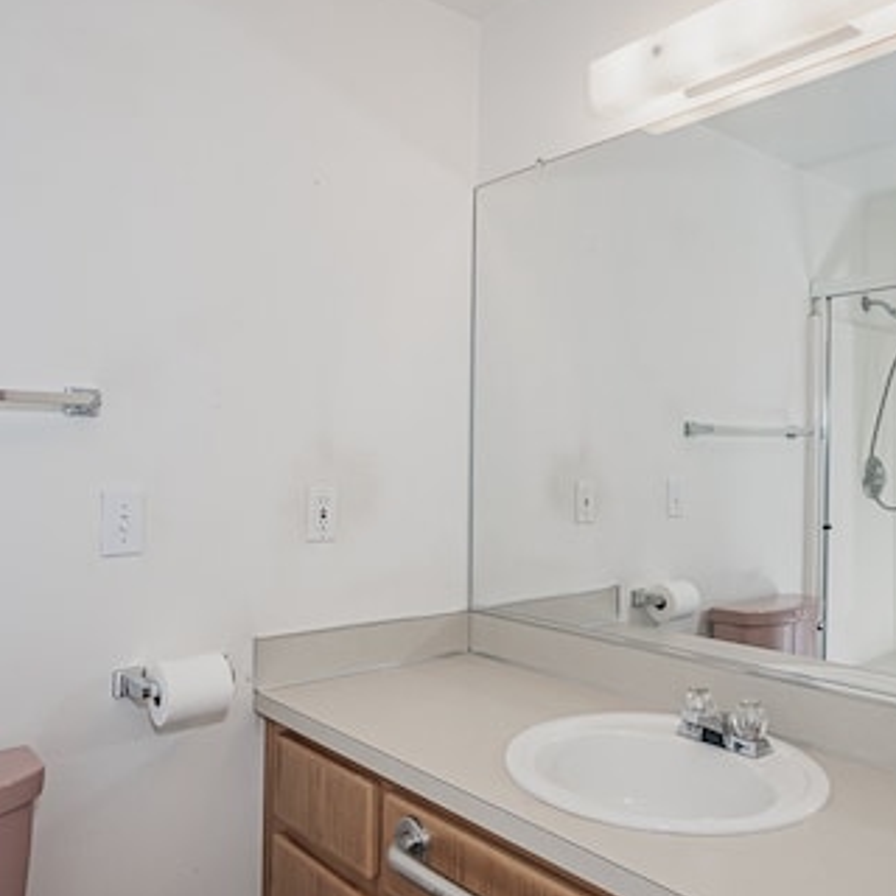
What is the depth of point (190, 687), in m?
1.42
